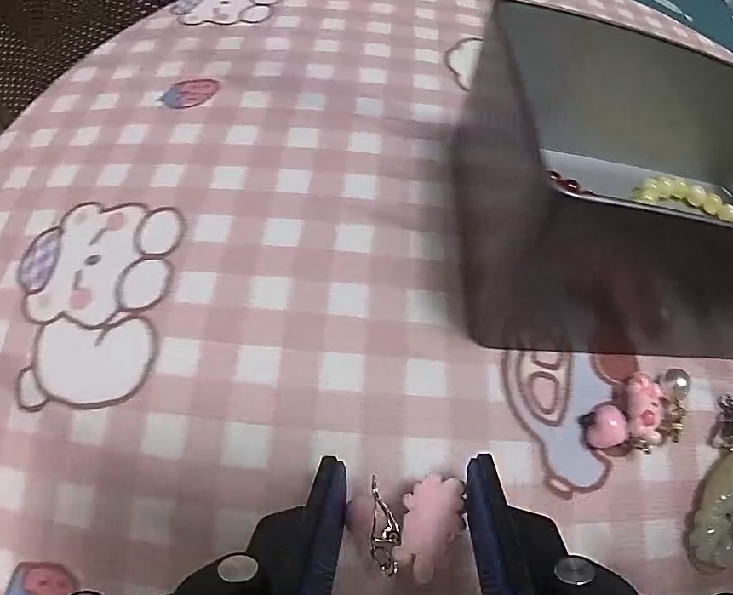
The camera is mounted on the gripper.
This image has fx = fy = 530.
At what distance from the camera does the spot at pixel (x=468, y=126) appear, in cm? 17.4 cm.
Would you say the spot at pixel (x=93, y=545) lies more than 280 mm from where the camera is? No.
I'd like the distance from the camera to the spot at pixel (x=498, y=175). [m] 0.136 m.
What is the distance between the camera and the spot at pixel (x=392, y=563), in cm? 12.2 cm.
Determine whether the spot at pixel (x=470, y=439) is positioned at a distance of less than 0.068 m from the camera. No.
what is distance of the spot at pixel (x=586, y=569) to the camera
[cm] 7.2 cm.
